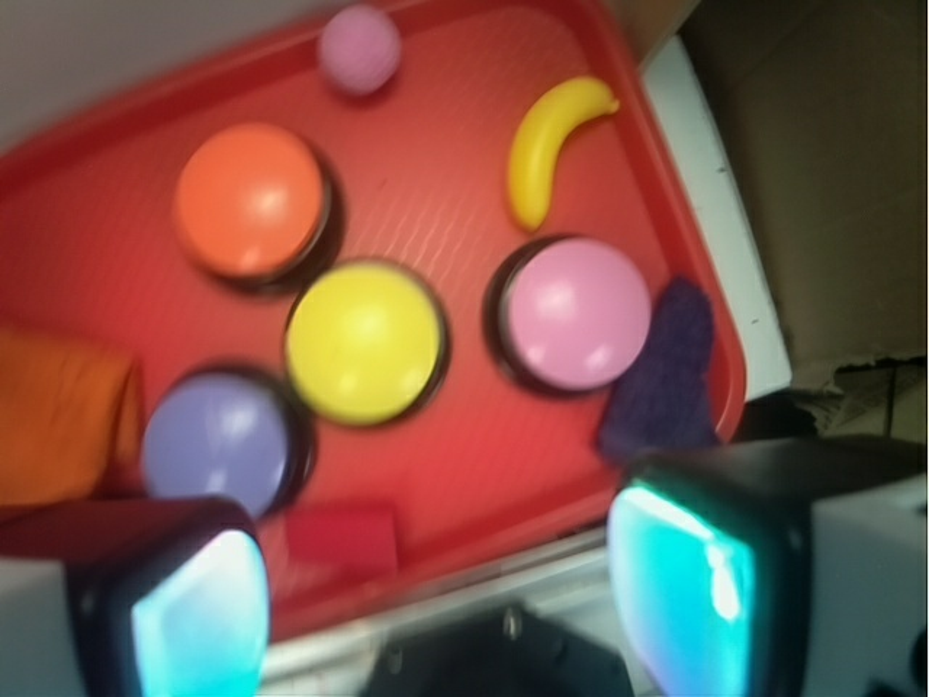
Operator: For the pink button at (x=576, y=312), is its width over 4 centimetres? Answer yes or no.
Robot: yes
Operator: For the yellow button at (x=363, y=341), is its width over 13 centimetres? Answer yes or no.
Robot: no
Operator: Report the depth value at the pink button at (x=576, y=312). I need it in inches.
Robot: About 9.0 inches.
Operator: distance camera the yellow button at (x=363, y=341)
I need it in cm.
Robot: The camera is 22.5 centimetres from the yellow button at (x=363, y=341).
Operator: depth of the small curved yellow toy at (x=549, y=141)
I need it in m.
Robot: That's 0.246 metres.
